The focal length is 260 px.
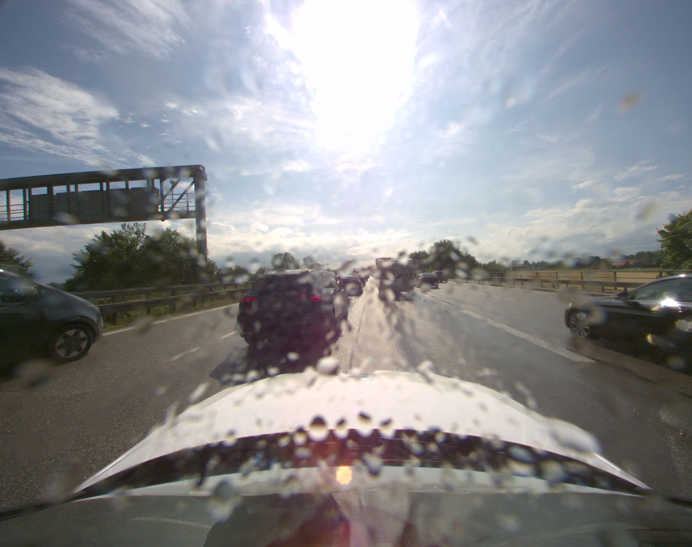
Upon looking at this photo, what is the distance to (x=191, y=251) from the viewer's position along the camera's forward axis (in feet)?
149

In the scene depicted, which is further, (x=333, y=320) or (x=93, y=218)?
(x=93, y=218)

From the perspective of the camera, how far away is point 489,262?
5239 cm

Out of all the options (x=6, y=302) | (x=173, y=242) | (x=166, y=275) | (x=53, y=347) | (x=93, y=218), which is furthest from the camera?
(x=166, y=275)

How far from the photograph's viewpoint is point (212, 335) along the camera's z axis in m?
6.60

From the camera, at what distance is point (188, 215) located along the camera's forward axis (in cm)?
1485

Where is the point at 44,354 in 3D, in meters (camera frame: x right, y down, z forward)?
(-5.21, 1.39, 4.40)

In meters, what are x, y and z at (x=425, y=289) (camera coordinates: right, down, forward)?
(6.39, 1.48, 22.15)

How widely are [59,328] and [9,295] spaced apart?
36.3 inches

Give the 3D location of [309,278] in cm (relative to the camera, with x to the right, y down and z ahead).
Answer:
(-83, 13, 519)

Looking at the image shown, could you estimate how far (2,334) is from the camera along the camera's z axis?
3.89 m

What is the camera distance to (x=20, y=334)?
13.5 feet

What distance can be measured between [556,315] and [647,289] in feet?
14.5

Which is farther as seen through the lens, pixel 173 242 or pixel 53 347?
pixel 173 242

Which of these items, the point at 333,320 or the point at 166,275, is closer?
the point at 333,320

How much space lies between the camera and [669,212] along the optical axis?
17559 millimetres

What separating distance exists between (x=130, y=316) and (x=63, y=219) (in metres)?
10.8

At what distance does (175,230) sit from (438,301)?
45585mm

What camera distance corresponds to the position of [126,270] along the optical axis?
35697 millimetres

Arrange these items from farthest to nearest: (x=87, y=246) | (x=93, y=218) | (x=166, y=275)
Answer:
(x=166, y=275) → (x=87, y=246) → (x=93, y=218)

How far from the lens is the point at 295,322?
4.67 meters

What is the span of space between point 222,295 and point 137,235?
3609 centimetres

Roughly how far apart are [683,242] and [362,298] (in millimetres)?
20801
